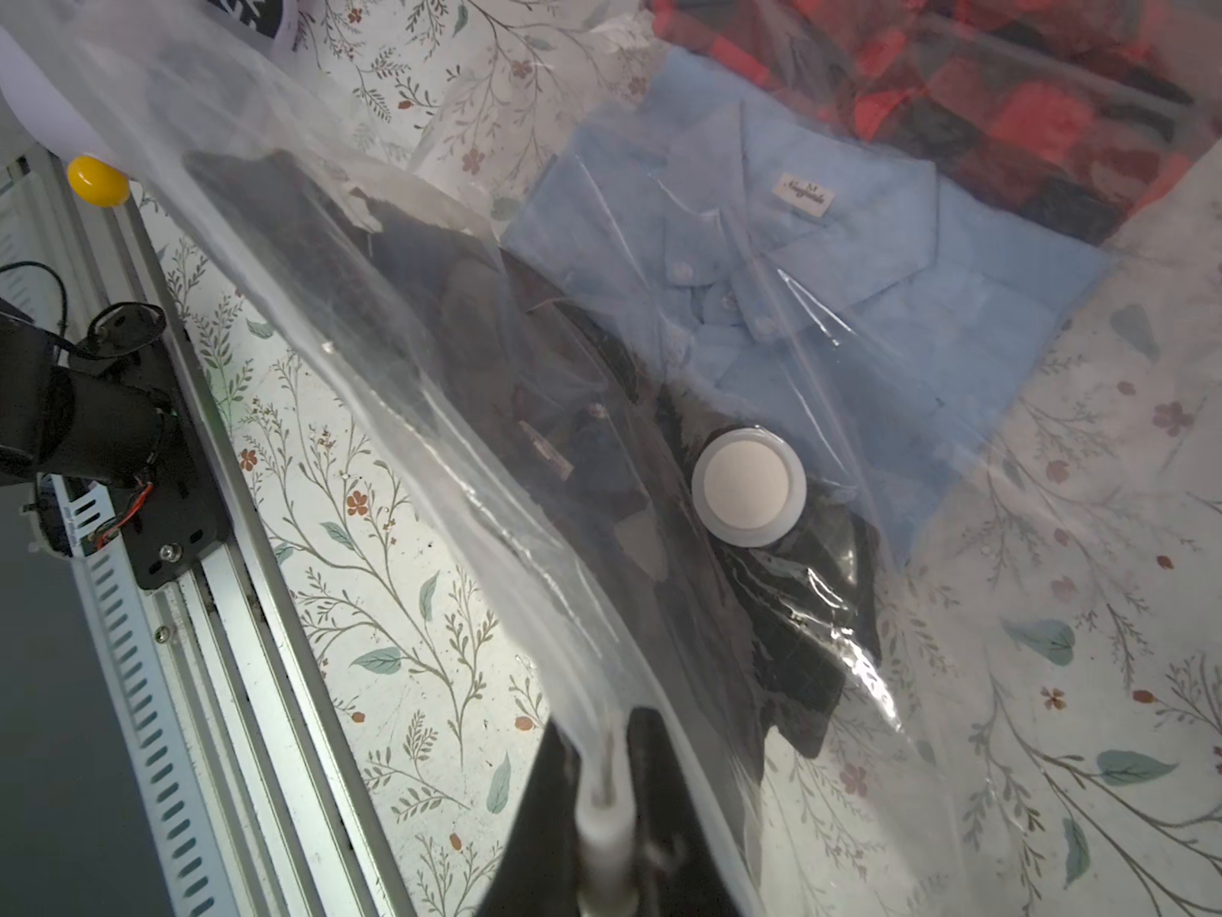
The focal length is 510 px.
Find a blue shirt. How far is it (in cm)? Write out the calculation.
Pixel: (863, 326)
Edges: (584, 122), (1005, 410)
Span in pixels = sqrt((1005 - 584)^2 + (410 - 122)^2) = 510 px
Physical span: about 30.8 cm
Depth = focal length * physical span / span in pixels = 510 * 30.8 / 510 = 30.8 cm
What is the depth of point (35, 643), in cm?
36.6
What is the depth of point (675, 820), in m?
0.07
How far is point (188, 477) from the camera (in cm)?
35.6
